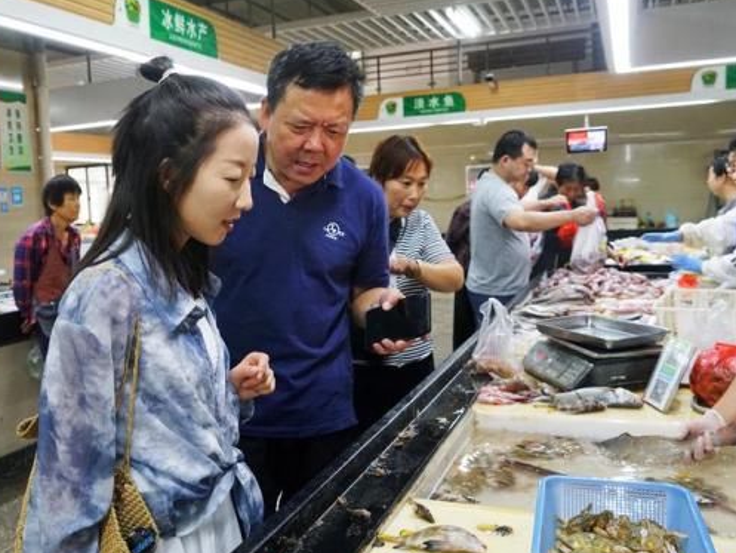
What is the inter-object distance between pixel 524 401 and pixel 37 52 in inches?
277

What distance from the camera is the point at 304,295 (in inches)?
70.0

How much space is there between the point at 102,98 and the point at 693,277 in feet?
27.4

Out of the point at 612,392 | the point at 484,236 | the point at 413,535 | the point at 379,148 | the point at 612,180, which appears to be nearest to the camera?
the point at 413,535

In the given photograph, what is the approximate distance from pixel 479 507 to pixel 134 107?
1067mm

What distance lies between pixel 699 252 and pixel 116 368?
6.34 m

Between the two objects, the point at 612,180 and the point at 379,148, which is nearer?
the point at 379,148

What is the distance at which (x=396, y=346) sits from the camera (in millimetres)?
1898

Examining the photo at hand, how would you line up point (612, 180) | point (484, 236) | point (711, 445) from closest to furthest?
point (711, 445)
point (484, 236)
point (612, 180)

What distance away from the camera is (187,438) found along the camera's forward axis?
1.13 metres

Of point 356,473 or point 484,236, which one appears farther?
point 484,236

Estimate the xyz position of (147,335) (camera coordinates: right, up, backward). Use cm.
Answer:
(-39, -10, -109)

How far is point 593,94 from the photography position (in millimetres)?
9414

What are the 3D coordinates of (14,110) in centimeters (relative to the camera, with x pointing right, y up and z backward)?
(-380, 178, -670)

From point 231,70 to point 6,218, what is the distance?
3034 millimetres

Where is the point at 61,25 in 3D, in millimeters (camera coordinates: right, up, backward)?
(-1853, 1514, -3762)

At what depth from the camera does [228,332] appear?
1.79 m

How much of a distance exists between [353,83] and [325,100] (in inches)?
4.6

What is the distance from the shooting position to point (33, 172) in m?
6.95

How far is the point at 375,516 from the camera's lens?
1.22m

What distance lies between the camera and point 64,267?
435 centimetres

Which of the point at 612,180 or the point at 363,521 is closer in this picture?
the point at 363,521

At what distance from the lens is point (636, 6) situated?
446 centimetres
